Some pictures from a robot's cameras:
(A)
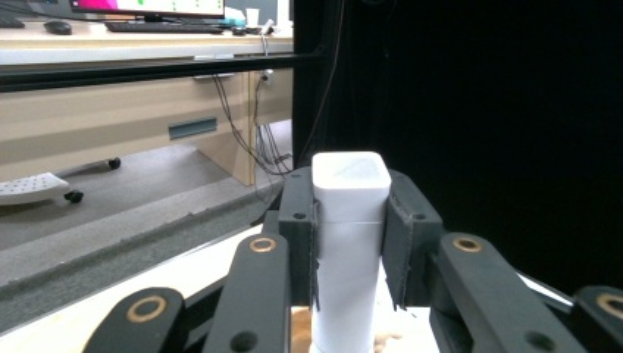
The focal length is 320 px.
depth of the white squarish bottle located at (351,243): 10 cm
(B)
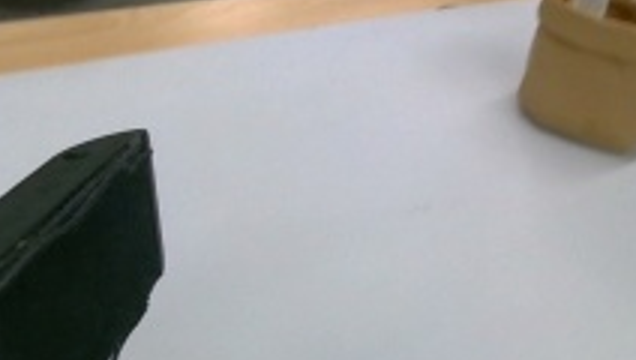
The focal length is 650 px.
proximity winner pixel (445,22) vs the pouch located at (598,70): the pouch located at (598,70)
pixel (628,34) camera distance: 30 cm
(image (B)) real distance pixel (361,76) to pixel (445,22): 11 cm
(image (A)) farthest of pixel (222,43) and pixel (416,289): pixel (222,43)
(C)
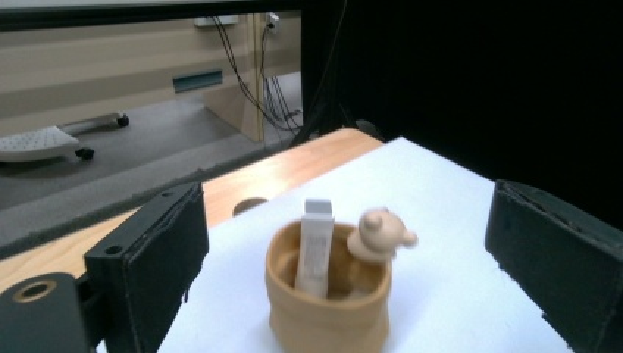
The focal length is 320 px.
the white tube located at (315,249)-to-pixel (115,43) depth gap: 89 cm
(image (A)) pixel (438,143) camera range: 120 cm
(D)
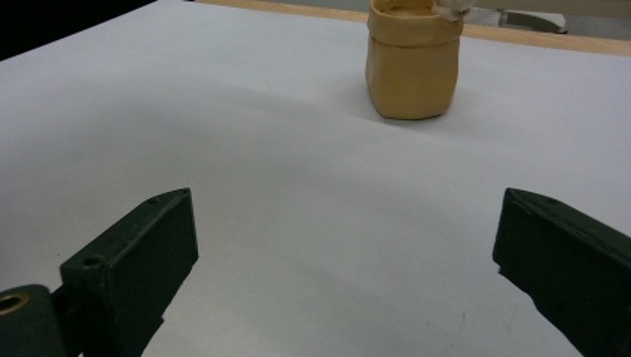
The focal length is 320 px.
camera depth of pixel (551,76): 29 cm
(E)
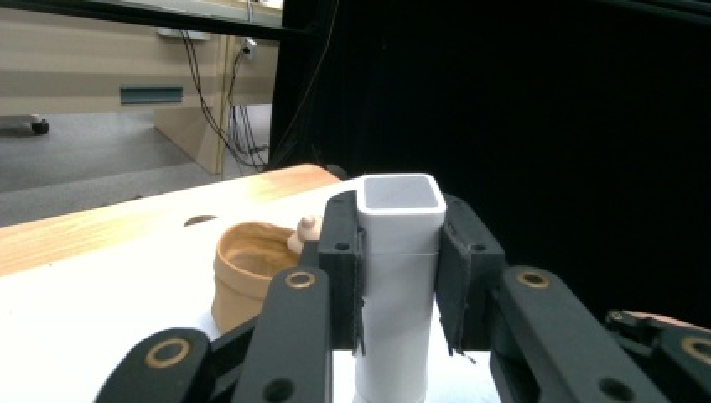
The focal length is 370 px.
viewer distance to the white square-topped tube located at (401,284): 10 cm
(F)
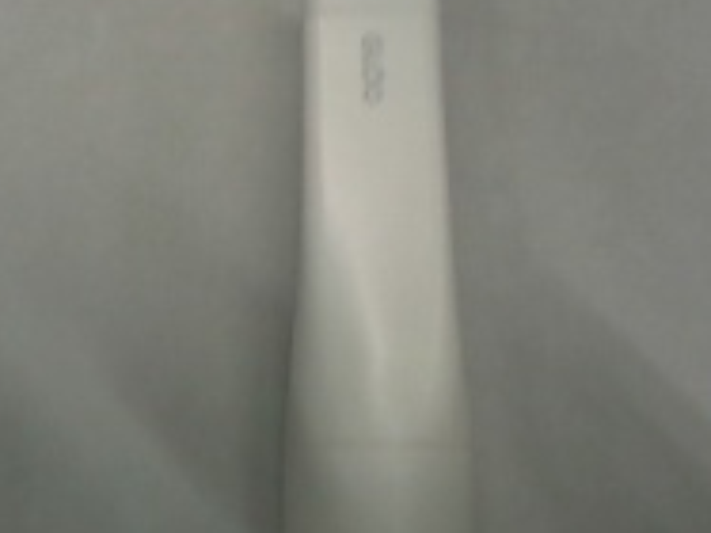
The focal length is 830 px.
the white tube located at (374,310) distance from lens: 10 cm
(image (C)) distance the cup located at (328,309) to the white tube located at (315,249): 3 cm
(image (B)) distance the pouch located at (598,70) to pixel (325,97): 15 cm
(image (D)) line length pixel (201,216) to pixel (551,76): 32 cm
